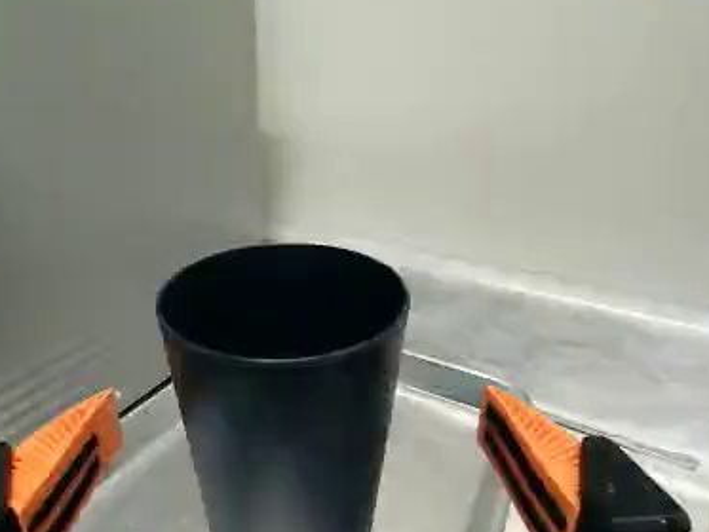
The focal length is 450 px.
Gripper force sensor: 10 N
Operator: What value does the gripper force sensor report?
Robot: The gripper force sensor reports 10 N.
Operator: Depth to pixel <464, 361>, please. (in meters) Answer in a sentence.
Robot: The depth at pixel <464, 361> is 0.391 m.
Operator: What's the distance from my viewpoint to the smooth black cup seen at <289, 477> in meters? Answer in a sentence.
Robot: The image puts the smooth black cup seen at <289, 477> at a depth of 0.140 m.
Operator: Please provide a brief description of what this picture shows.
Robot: A dark, open-topped cup stands between two orange and black gripper fingers, with pale walls and a light-coloured surface behind it.
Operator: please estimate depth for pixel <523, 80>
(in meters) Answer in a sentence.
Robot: In camera coordinates, pixel <523, 80> has a depth of 0.339 m.
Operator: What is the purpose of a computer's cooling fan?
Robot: A cooling fan moves air through the computer to prevent its components from overheating.
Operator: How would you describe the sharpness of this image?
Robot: Somewhat soft and slightly blurry.
